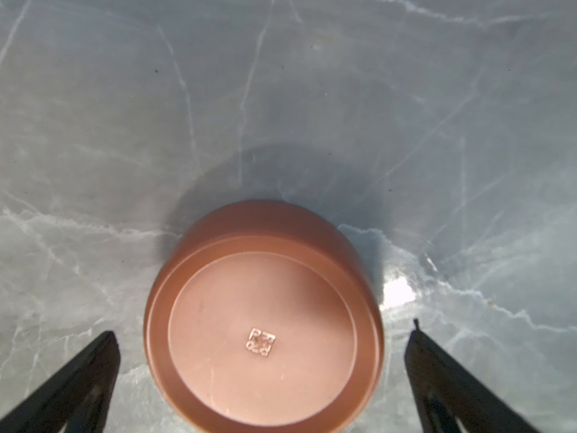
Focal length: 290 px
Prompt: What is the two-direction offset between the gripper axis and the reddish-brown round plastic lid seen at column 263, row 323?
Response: 0.000 m to the left; 0.005 m up

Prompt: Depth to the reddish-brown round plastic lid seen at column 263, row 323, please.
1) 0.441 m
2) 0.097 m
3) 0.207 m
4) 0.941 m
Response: 2

